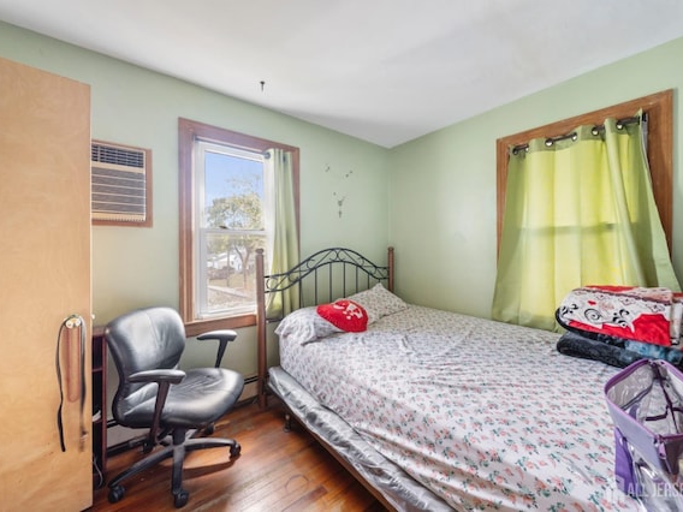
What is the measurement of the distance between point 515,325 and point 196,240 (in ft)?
8.84

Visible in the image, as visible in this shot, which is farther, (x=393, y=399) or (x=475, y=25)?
(x=475, y=25)

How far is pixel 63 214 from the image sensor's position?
4.40 feet

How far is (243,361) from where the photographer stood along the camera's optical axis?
7.80 feet

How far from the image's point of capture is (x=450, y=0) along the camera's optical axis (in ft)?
4.56

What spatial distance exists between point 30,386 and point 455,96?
10.4 feet

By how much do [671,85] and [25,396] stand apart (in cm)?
382

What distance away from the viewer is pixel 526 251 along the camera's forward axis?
2.27 m

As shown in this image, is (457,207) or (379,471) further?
(457,207)

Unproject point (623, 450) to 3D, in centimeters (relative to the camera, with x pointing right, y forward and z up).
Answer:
(75, 71, -51)

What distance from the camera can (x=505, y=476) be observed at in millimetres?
874

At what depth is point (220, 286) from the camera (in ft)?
7.72

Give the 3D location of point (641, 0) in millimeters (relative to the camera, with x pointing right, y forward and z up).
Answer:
(1538, 1378, 1309)

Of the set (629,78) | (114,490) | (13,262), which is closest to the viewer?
(13,262)

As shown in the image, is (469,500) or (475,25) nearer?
(469,500)

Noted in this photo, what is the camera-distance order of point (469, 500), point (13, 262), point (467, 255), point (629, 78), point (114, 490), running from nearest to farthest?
point (469, 500), point (13, 262), point (114, 490), point (629, 78), point (467, 255)

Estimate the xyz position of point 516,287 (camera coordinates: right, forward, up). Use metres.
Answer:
(1.51, 2.35, -0.27)

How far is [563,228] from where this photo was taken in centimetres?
207

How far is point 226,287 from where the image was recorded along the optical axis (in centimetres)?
238

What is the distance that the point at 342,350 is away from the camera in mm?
1819

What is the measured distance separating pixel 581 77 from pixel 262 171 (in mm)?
2592

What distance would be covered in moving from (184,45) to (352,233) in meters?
2.05

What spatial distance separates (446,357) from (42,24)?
2993mm
